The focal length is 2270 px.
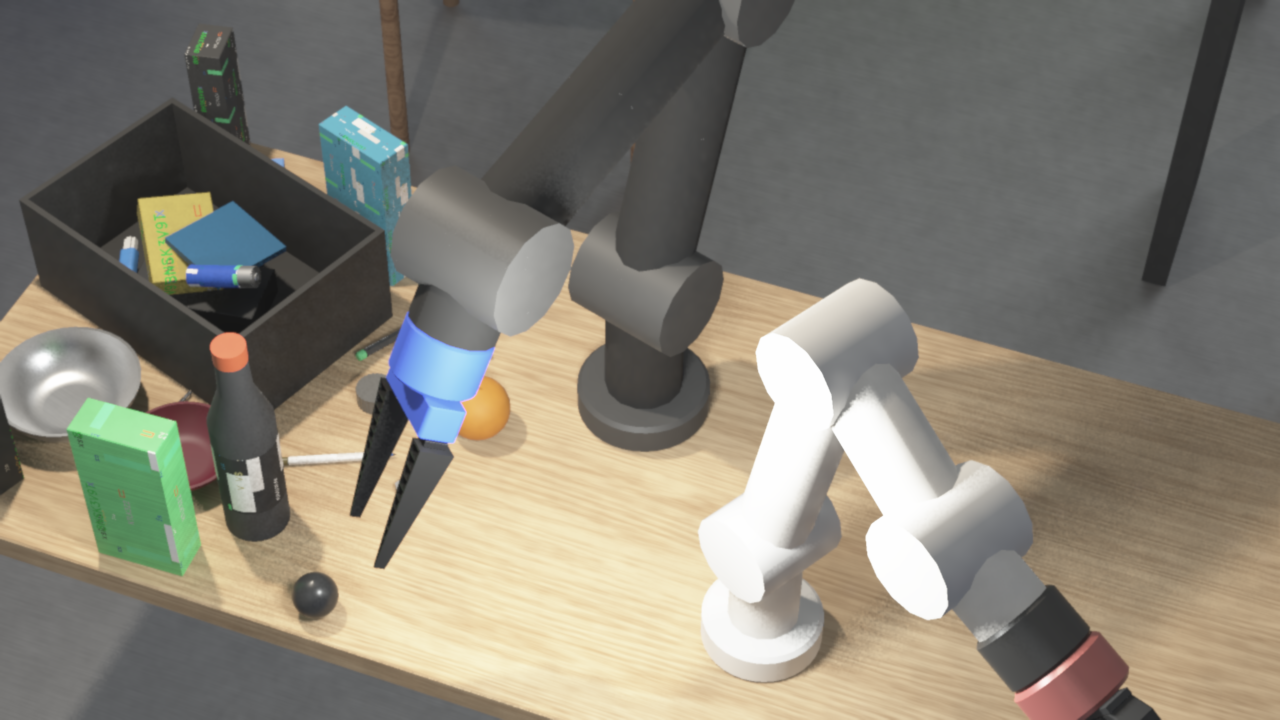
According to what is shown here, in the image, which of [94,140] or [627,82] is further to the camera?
[94,140]

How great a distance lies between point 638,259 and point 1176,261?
5.361ft

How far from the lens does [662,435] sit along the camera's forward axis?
2141 millimetres

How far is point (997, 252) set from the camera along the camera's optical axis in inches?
135.76

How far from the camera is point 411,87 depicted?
3.689m

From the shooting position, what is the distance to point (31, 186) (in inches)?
138.48

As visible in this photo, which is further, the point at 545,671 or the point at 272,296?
the point at 272,296

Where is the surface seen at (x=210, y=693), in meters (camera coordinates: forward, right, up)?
(2.886, -0.546, -0.424)

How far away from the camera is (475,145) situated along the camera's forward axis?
11.798 ft

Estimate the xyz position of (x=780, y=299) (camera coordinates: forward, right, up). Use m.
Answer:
(2.300, 0.142, 0.061)

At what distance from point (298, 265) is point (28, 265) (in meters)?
1.222

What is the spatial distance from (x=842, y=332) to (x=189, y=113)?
91.4 cm

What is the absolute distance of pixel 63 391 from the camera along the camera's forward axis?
86.46 inches

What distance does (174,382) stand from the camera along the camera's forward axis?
2212mm

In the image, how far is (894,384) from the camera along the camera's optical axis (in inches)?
65.30

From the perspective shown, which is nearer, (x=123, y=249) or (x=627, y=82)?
(x=627, y=82)

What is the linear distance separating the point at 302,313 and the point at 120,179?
0.972ft

